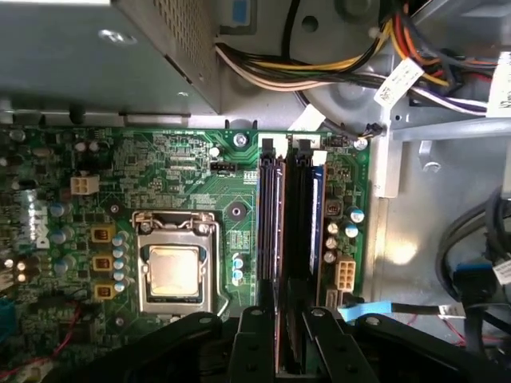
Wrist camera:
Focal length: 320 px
(1) If the camera image is displayed rotated a half-turn, which side, left or right, would the square silver chip at [172, 277] be on relative to the white connector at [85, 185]?
Solution: left
(2) Would a block dropped immediately to the image-right of the square silver chip at [172, 277] crowd the space between the square silver chip at [172, 277] and the white connector?
Solution: no
